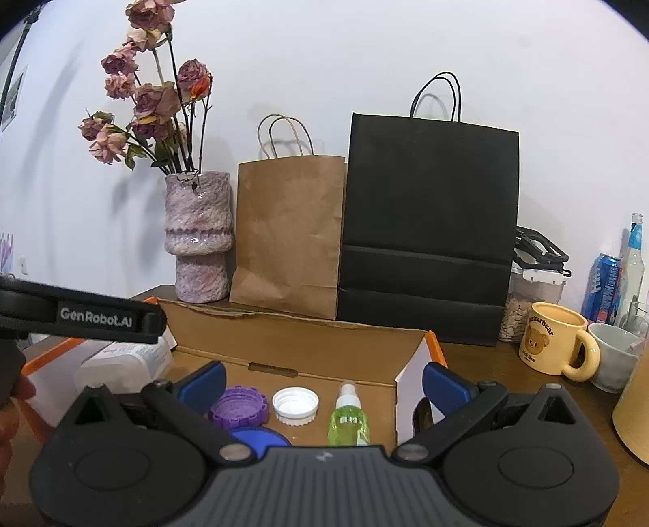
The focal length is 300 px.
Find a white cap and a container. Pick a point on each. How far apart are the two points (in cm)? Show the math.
White cap: pixel (295, 405), depth: about 25.7 cm
Container: pixel (126, 361), depth: about 19.4 cm
Difference across the image: about 13.7 cm
Depth difference = 25.7 - 19.4 = 6.3 cm
Straight-line distance = sqrt(difference across the image^2 + depth difference^2) = sqrt(13.7^2 + 6.3^2) = 15.1 cm
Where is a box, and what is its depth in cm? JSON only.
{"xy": [300, 345], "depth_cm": 32.3}
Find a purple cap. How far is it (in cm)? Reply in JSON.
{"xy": [239, 410], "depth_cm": 23.6}
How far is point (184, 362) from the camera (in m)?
0.335
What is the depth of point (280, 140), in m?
0.522
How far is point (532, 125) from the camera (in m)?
0.399
